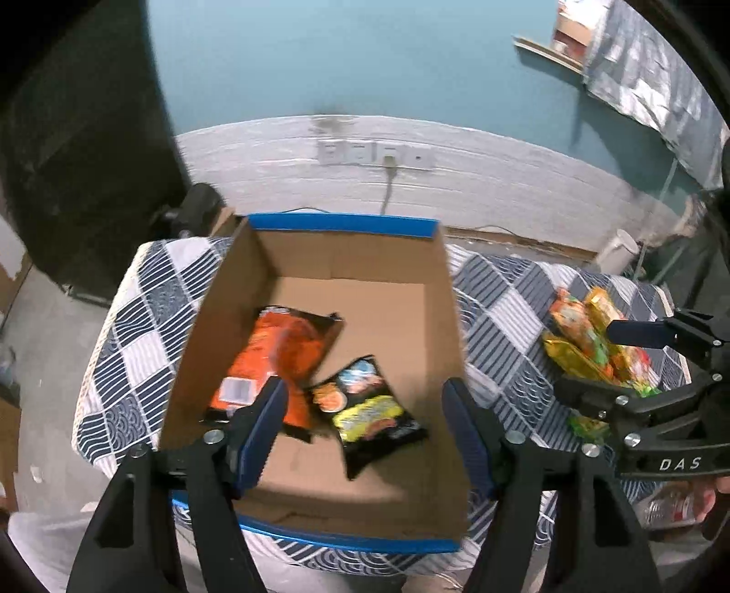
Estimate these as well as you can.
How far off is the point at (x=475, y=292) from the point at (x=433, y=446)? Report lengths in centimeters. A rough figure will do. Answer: 20 centimetres
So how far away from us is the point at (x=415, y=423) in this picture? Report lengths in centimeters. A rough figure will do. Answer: 26 centimetres
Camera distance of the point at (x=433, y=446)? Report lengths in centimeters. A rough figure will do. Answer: 26 centimetres
